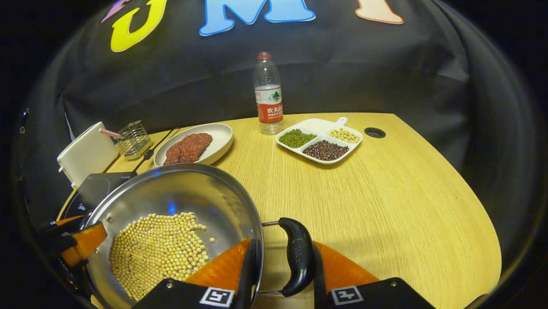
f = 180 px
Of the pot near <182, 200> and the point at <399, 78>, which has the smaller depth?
the pot near <182, 200>

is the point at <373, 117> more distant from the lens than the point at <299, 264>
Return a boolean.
true

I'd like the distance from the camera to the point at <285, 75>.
approximately 479 mm

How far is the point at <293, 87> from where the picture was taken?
approximately 499 mm

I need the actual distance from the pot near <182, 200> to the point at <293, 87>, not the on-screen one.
approximately 448 mm

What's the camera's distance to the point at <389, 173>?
approximately 265 mm

